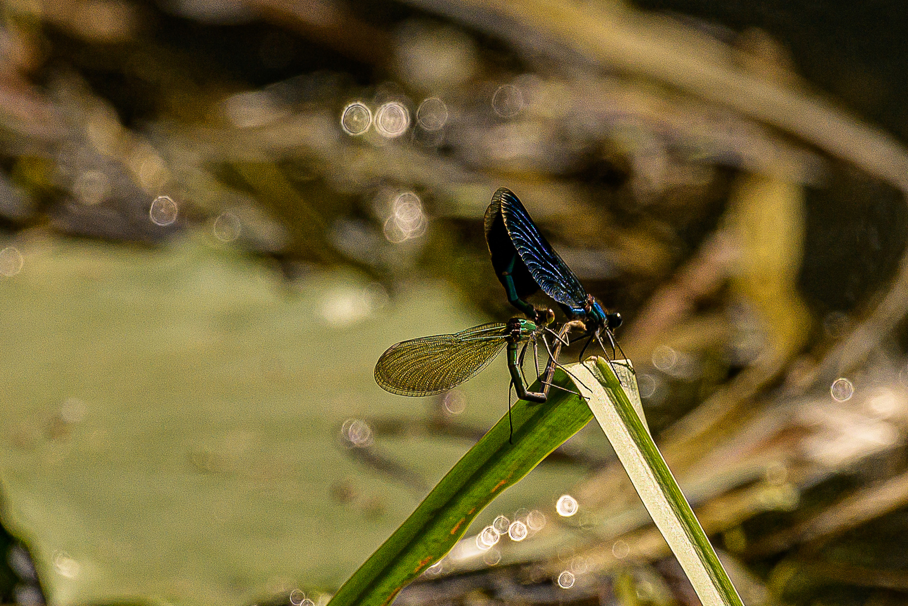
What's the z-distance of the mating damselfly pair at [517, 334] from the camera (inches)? 10.0 inches
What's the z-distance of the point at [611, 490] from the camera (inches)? 13.5 inches
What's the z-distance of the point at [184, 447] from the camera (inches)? 12.8 inches
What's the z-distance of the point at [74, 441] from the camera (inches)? 12.6 inches
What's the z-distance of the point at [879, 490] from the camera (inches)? 13.0 inches
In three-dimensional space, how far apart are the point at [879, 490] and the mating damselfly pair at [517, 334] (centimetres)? 13.8 centimetres
